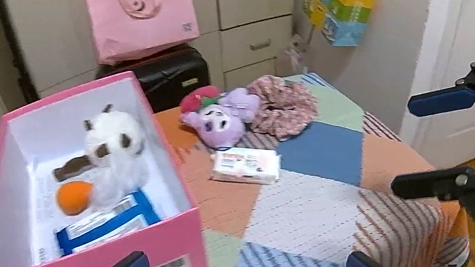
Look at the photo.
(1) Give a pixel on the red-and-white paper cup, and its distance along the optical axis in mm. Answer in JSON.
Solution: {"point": null, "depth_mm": null}
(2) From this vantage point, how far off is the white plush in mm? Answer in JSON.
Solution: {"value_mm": 418}
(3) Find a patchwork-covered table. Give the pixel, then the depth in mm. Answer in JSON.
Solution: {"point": [309, 214], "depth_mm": 392}
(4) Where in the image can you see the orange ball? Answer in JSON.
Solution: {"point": [73, 196]}
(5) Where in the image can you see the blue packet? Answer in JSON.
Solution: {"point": [103, 225]}
